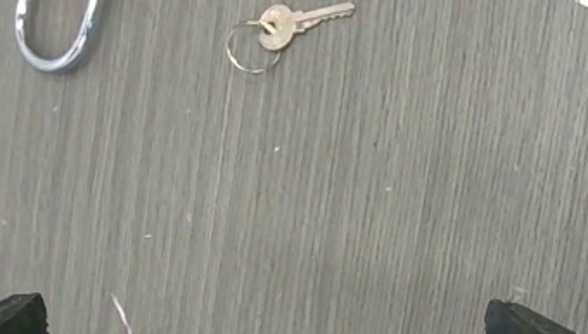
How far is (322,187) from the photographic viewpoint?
12.10 inches

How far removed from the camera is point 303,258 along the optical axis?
1.014ft

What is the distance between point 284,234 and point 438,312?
0.073m

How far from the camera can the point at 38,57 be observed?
1.240 feet

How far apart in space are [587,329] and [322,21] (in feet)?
0.513

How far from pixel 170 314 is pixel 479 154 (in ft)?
0.517

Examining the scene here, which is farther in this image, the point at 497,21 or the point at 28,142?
the point at 28,142

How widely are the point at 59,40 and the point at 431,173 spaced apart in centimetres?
20.9

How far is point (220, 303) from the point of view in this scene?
327 millimetres

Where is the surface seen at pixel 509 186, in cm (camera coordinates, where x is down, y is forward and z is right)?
(0.7, 27.2, 7.8)

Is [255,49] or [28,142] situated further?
[28,142]

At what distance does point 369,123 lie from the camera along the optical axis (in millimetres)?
300

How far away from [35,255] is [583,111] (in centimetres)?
27.3

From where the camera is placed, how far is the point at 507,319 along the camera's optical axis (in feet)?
0.443

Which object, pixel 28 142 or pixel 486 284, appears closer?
pixel 486 284

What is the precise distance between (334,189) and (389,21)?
0.228 ft

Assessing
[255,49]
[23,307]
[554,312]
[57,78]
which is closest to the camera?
[23,307]

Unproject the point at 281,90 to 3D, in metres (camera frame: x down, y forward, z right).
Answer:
(-0.032, 0.320, -0.006)

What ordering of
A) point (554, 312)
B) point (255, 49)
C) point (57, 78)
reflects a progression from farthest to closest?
1. point (57, 78)
2. point (255, 49)
3. point (554, 312)

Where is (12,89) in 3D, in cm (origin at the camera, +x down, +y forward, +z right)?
(-4.1, 39.9, -15.0)

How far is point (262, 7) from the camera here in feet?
1.075

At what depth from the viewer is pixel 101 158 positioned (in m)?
0.366

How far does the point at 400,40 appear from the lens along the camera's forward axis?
0.296 meters
